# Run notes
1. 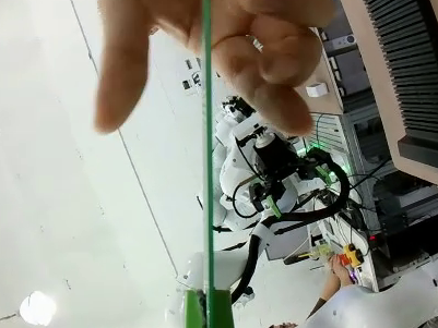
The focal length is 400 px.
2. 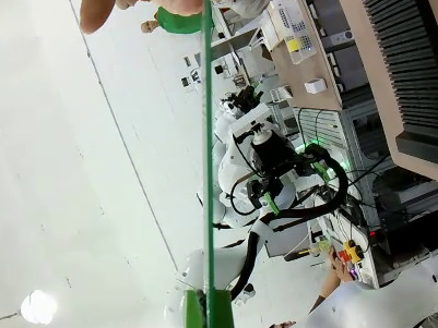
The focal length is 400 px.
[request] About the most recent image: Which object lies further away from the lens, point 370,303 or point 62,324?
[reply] point 62,324
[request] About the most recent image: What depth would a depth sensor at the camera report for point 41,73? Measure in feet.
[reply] 16.4ft
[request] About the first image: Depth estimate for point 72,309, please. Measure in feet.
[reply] 17.2ft
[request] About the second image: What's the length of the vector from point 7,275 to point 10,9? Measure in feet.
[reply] 12.9ft
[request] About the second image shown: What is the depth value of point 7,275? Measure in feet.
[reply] 16.5ft
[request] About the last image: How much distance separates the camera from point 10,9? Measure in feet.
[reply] 16.0ft
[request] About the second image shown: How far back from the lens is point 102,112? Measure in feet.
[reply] 17.1ft
